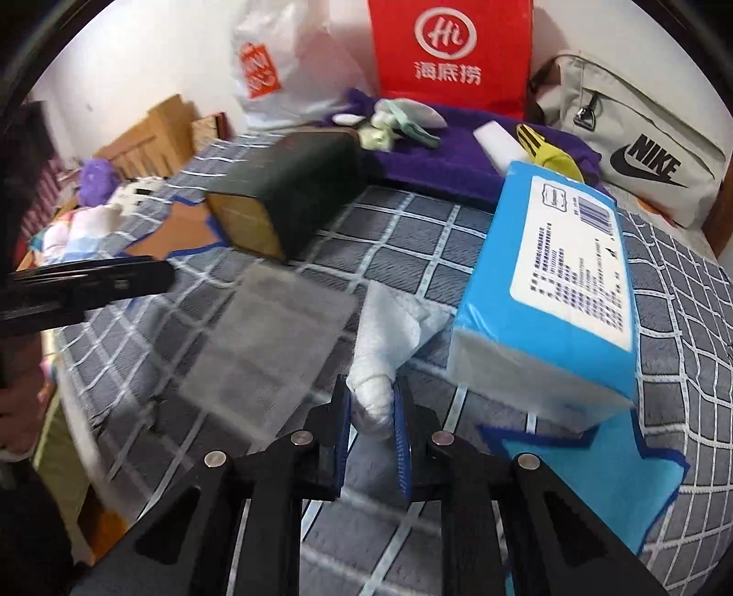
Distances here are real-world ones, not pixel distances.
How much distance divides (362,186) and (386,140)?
0.230 feet

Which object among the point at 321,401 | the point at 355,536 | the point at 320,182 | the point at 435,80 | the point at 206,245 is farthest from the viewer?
the point at 435,80

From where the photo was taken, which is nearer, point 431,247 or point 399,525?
point 399,525

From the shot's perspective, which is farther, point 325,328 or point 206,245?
point 206,245

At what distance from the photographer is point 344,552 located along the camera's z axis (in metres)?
0.096

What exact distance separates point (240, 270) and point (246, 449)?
13.7 centimetres

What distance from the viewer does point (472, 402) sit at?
132 millimetres

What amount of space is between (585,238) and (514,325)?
78 millimetres

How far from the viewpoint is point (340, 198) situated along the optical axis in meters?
0.225

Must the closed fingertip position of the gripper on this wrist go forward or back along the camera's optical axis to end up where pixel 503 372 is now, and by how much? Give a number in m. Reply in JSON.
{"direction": "back", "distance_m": 0.024}

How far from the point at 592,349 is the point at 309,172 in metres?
0.198

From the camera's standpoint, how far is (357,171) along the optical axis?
228 millimetres

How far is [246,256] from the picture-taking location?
0.213 metres

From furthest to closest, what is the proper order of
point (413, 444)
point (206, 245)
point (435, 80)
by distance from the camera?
point (435, 80)
point (206, 245)
point (413, 444)

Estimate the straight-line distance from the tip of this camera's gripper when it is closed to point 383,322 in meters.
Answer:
0.033

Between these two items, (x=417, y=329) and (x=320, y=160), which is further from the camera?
(x=320, y=160)

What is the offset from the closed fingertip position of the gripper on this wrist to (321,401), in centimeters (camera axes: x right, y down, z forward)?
(-2.8, 1.0, 1.1)

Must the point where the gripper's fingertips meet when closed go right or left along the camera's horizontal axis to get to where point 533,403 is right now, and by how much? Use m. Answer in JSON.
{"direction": "right", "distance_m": 0.075}

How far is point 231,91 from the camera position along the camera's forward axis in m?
0.528

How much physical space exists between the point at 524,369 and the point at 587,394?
31 mm

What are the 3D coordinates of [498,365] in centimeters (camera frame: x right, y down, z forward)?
(5.0, 2.1, 10.3)

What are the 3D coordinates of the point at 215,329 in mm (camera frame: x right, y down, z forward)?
(-107, 12, 171)

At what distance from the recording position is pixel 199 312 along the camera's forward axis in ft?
0.595

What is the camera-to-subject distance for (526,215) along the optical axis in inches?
5.00

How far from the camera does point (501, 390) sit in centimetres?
11.8

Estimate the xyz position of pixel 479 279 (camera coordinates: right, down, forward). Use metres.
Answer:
(0.044, -0.013, 0.109)

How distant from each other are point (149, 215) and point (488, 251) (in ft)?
1.377
